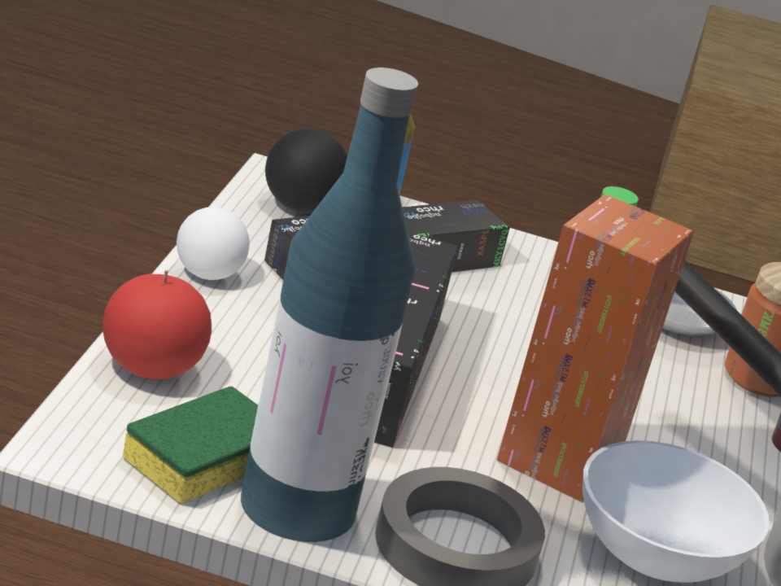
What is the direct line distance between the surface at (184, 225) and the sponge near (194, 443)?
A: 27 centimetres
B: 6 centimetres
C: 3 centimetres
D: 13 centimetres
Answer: A
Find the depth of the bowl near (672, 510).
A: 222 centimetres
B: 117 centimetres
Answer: B
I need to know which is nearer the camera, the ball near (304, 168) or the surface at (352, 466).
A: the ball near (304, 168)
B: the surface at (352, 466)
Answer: B
